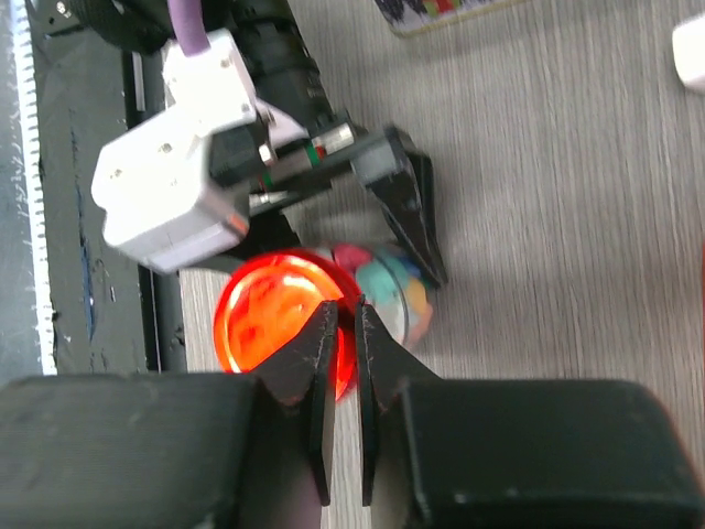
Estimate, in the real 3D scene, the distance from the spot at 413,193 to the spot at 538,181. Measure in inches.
~3.8 inches
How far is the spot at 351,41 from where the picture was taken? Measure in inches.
~11.2 inches
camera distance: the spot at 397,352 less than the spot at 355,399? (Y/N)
Y
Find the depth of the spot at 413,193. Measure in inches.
~7.7 inches
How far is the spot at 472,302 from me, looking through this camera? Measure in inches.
~10.4 inches
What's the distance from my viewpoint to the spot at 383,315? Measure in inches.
~7.9 inches
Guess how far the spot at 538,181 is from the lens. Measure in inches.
~9.8 inches
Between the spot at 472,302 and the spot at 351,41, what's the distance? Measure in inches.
~7.4 inches
